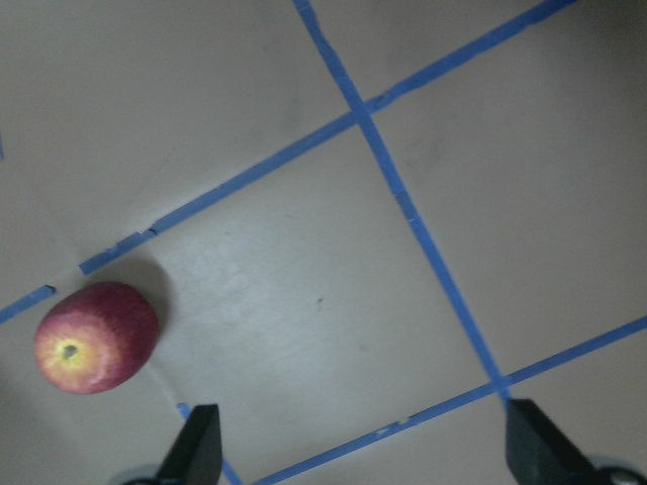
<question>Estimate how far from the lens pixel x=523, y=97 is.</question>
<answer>Estimated at 0.319 m.</answer>
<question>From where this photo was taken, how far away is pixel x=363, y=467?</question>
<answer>Roughly 0.409 m.</answer>
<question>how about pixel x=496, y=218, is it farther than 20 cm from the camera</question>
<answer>yes</answer>
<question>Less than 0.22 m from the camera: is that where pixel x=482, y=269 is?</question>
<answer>no</answer>
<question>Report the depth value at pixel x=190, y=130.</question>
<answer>Estimated at 0.337 m.</answer>
